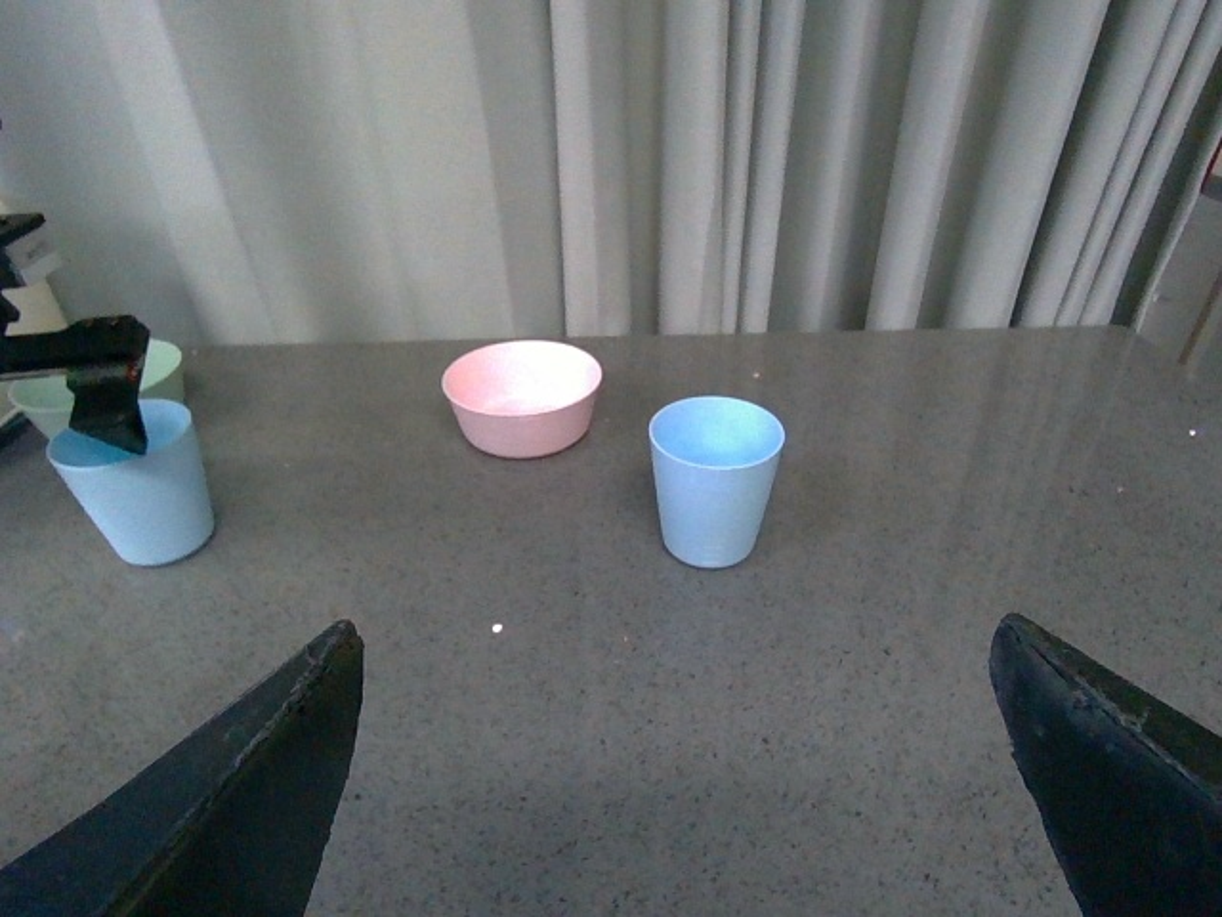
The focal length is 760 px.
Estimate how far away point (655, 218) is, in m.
0.692
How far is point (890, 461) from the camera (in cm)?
55.7
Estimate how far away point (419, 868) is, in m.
0.307
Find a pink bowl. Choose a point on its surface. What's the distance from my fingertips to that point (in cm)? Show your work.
Where the fingertips would meet: at (671, 638), depth ≈ 10.0 cm
Pink bowl: at (520, 396), depth ≈ 62.9 cm
Forward = object depth - fingertip depth = 62.9 - 10.0 = 52.9 cm
Right of the fingertips ≈ -8.3 cm
Down from the fingertips ≈ -8.1 cm
Straight-line distance = √(forward² + right² + down²) = √(52.9² + (-8.3)² + (-8.1)²) = 54.2 cm
